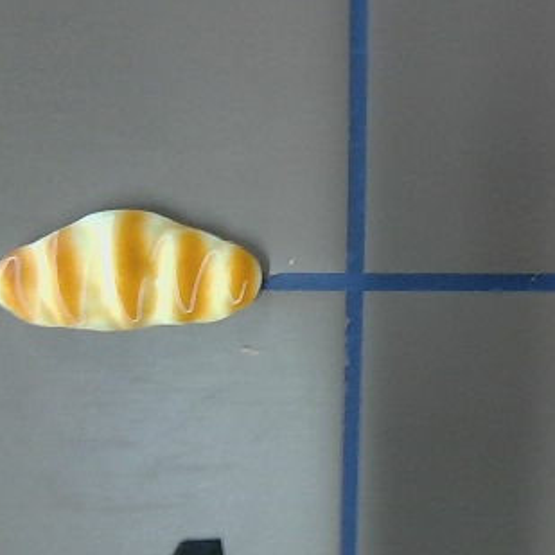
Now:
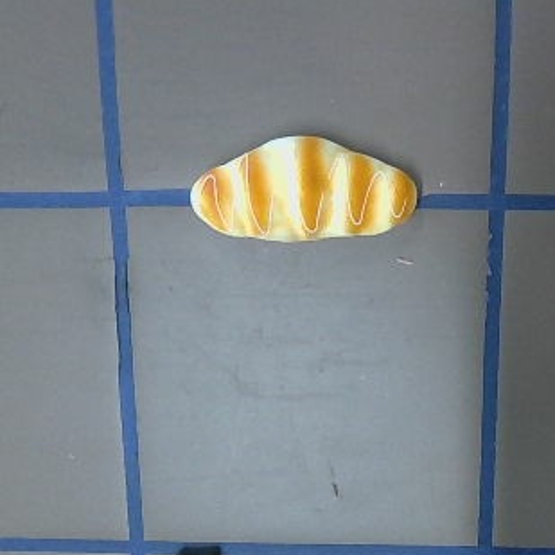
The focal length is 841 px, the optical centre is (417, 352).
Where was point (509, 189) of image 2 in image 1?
[368, 267]
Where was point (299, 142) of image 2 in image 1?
[118, 218]
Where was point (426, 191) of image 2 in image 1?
[274, 270]
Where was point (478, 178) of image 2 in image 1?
[333, 255]
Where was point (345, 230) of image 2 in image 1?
[174, 318]
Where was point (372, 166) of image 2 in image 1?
[206, 244]
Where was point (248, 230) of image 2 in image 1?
[58, 320]
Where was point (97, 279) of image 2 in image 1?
out of view
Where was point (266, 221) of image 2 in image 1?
[79, 310]
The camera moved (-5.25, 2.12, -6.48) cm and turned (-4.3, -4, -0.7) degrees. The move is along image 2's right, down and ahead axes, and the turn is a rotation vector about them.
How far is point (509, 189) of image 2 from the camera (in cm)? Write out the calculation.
Same point in image 1: (368, 267)
Lens distortion: small
With the camera's turn undone = (368, 267) rotated by (4.3, 4, 0.7) degrees = (428, 203)
Parallax in x = 428 - 509 = -81 px
Pixels from centre = 428 - 417 = 11 px
Depth = (focal length × move right - pixels from centre × move ahead) / parallax = (841 × (-5.25) - 11 × (-6.48)) / (-81) = (-4415.25 - (-71.28)) / (-81) = -4343.97 / (-81) = 53.6 cm
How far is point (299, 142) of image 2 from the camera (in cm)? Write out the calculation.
Same point in image 1: (118, 218)
Lens distortion: small
With the camera's turn undone = (118, 218) rotated by (4.3, 4, 0.7) degrees = (181, 153)
Parallax in x = 181 - 299 = -118 px
Pixels from centre = 181 - 417 = -236 px
Depth = (focal length × move right - pixels from centre × move ahead) / parallax = (841 × (-5.25) - (-236) × (-6.48)) / (-118) = (-4415.25 - 1529.28) / (-118) = -5944.53 / (-118) = 50.4 cm
